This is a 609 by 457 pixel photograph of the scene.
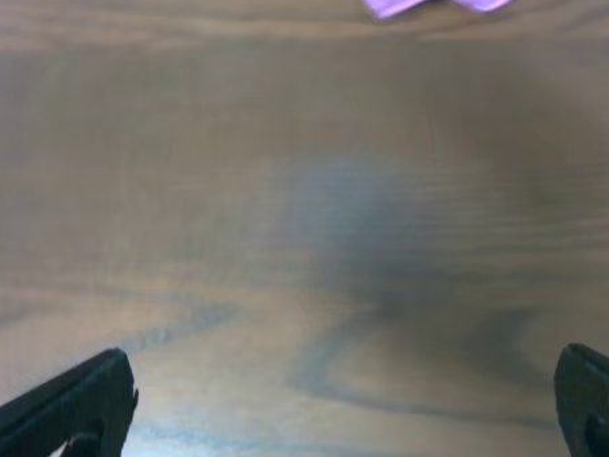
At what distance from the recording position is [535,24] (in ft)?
0.905

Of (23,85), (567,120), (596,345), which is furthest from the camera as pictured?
(23,85)

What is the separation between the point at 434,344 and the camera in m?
0.219

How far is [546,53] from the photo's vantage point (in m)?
0.268

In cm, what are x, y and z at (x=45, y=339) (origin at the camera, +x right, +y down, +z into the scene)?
(-13.7, 5.8, 24.1)

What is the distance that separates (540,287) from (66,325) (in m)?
0.253

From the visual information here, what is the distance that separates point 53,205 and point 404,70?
9.02 inches

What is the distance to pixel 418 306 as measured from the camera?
0.226 meters

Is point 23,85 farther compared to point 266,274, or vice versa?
point 23,85

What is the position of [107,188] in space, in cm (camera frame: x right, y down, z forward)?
(-11.7, -2.4, 26.7)

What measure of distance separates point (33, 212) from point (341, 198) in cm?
18.2

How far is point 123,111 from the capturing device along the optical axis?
285 millimetres

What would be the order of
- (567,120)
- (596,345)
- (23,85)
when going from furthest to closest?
(23,85), (567,120), (596,345)

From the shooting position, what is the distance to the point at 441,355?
0.710 feet

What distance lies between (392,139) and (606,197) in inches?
4.95

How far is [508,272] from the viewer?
0.742ft

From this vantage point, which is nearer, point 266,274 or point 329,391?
point 329,391

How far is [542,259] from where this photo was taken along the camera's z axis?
0.743 feet

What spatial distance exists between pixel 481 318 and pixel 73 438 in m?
0.192

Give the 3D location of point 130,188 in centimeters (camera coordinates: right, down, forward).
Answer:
(-10.3, -2.4, 26.6)

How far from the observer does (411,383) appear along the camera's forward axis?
0.214 m

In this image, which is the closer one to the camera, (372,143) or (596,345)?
(596,345)

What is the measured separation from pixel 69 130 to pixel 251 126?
11.6 cm
